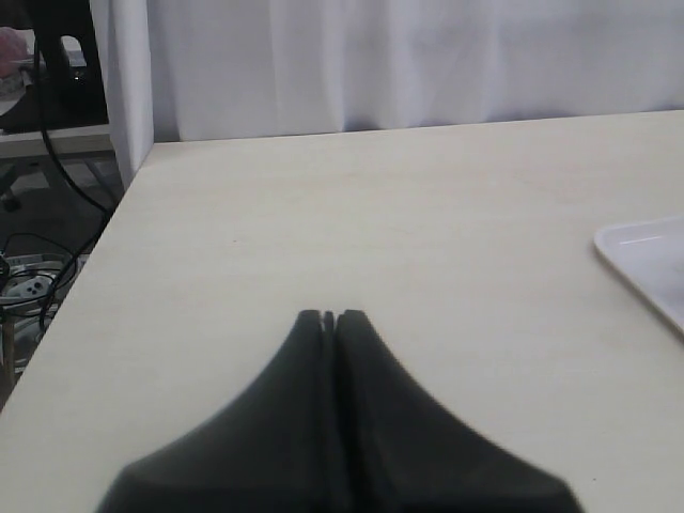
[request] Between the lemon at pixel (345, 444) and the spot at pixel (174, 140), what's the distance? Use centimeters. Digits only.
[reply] no lemon visible
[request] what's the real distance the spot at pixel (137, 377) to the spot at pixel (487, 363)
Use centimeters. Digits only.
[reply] 23.2
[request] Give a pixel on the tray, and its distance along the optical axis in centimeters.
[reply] (646, 262), 42.3cm
